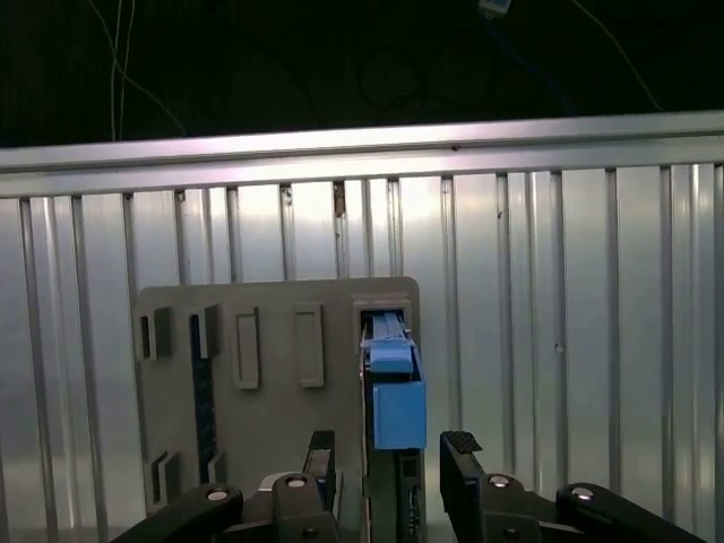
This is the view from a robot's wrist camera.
Under 1900 mm from the camera, point (121, 111)? Yes or no? Yes
From the camera, how far is point (600, 276)? About 329 mm
Given 200 mm, is point (243, 165) nearer the camera than that? Yes or no? No
How far does point (494, 41) lie from the point of view of this shot? About 982 mm
what depth is point (232, 49) at About 1003 mm
what depth is point (241, 263) at About 336 mm
Looking at this photo, what's the depth of point (87, 516)? About 348 mm
